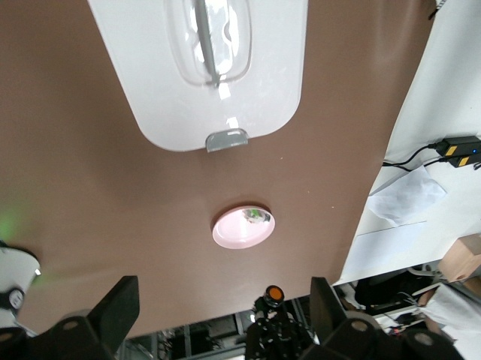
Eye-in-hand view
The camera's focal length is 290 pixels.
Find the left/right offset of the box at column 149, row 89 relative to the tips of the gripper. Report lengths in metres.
From here, 0.108 metres left.
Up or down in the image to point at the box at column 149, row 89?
It has to go up to point at the box at column 149, row 89.
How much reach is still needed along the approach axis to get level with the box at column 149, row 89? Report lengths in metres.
Roughly 0.218 metres ahead of the tips.
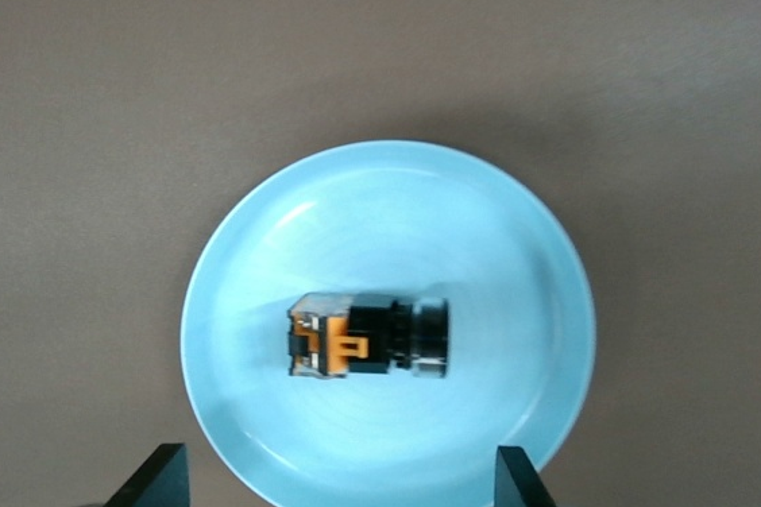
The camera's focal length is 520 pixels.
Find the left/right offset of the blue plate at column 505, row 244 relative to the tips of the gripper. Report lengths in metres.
From here, 0.070 metres right.
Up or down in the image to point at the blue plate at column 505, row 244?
It has to go up to point at the blue plate at column 505, row 244.
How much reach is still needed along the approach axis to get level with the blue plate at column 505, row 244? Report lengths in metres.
Roughly 0.079 metres ahead of the tips.
